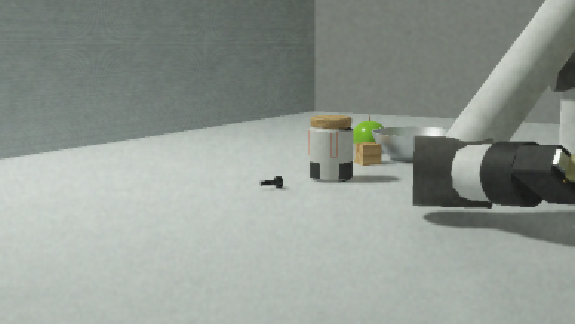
From the camera's viewpoint, is the spot at (387, 145) closer in than the spot at (574, 101)? Format: JSON
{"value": false}
What's the z-distance of the block near (368, 153) from the camera? Measure in mm. Format: JSON
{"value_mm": 1336}
What's farther from the viewpoint: the spot at (451, 172) or the spot at (371, 123)? Format: JSON
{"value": "spot at (371, 123)"}
Need depth of the spot at (500, 135) from the camera. Measure in mm. Format: JSON
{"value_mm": 906}
depth of the spot at (489, 203)
Measure in mm. Format: JSON
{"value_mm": 893}
